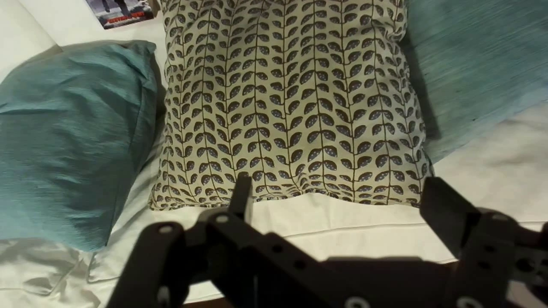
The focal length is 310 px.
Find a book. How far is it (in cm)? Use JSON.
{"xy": [118, 13], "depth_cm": 58.2}
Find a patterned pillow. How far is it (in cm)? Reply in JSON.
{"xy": [293, 111], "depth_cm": 41.8}
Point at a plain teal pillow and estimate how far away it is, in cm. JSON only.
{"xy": [78, 94], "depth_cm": 58.8}
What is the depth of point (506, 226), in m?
0.111
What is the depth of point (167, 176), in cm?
50.7
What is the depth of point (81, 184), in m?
0.530
